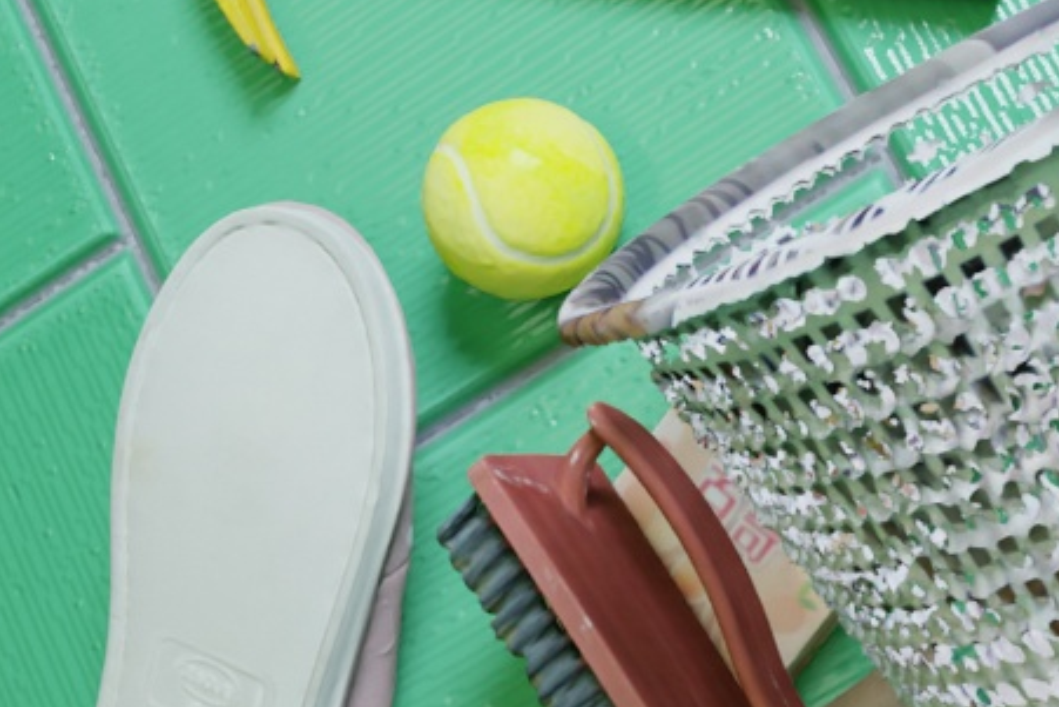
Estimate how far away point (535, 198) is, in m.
0.667
